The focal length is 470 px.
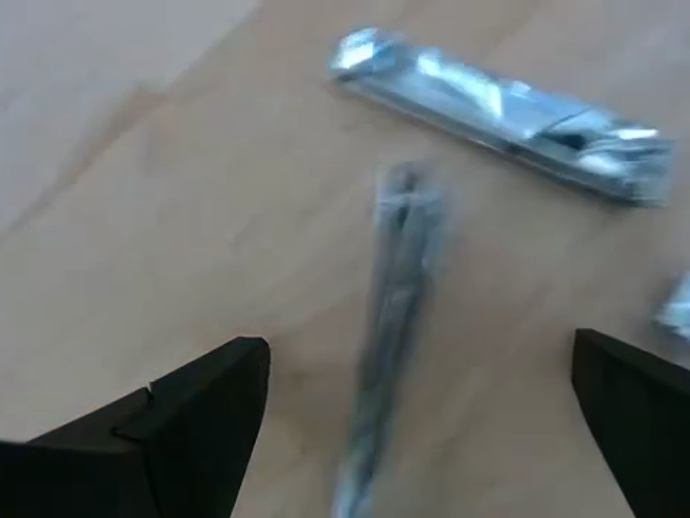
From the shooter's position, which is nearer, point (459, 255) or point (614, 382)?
point (614, 382)

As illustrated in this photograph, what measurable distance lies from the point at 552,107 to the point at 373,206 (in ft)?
0.15

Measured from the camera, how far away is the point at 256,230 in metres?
0.12

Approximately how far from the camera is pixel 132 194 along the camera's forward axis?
11.8cm

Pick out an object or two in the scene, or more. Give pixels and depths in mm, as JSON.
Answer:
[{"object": "silvery packet", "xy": [502, 117], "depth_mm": 102}, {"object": "thin silvery stick", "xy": [394, 317], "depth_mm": 109}]

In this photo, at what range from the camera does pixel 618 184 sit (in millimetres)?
99

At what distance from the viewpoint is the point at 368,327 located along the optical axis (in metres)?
0.11

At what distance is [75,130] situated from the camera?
0.12 metres

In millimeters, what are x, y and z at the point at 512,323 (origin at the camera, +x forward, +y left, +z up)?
(108, -40, -15)

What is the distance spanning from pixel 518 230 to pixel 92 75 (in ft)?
0.36

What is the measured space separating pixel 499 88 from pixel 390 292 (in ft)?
0.17

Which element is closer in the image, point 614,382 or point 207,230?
point 614,382

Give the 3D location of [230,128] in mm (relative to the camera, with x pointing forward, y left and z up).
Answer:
(116, 28, 32)

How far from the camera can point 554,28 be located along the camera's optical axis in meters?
0.11

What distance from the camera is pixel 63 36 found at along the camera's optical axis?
12.1 cm

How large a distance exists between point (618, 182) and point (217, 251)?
0.309 ft

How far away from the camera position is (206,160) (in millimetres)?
116
